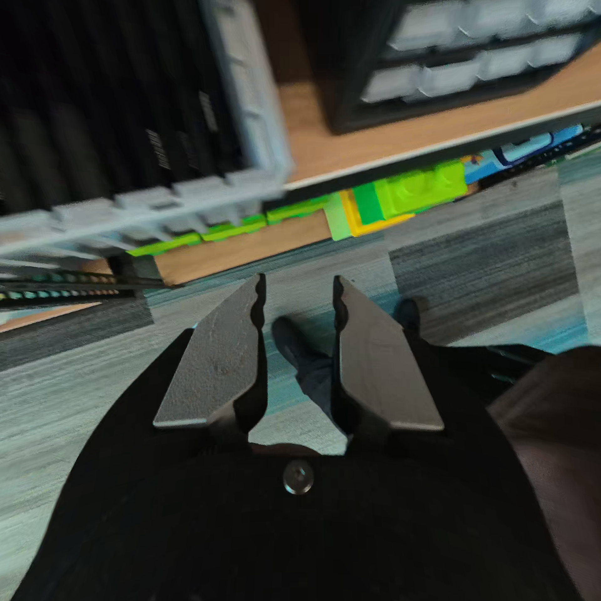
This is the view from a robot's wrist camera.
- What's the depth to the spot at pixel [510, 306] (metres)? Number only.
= 1.150
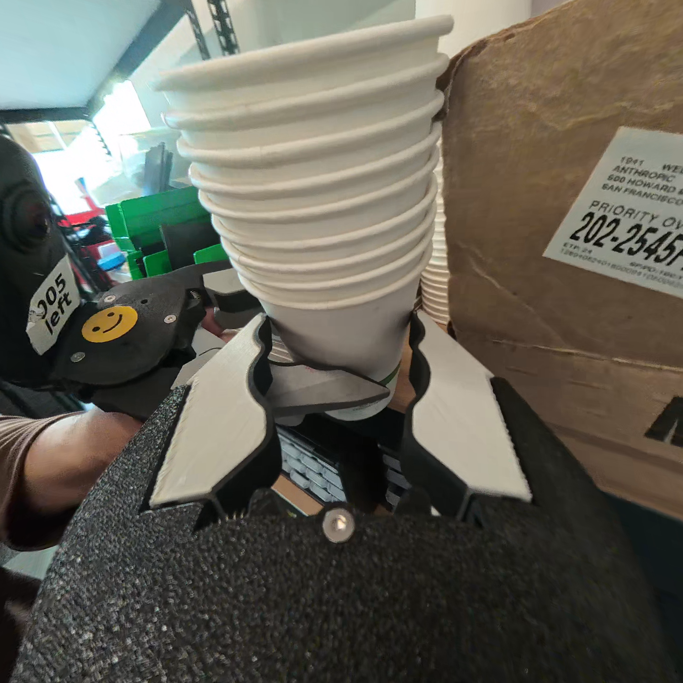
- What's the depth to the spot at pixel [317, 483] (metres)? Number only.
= 0.586
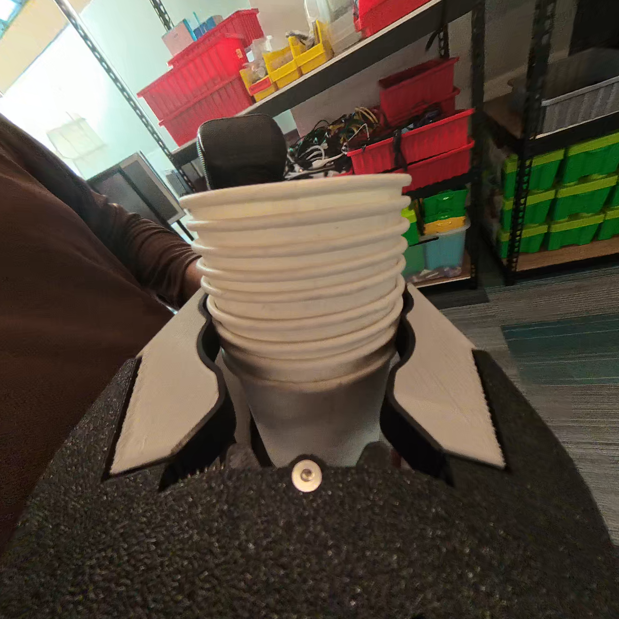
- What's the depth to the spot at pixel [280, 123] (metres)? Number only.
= 1.592
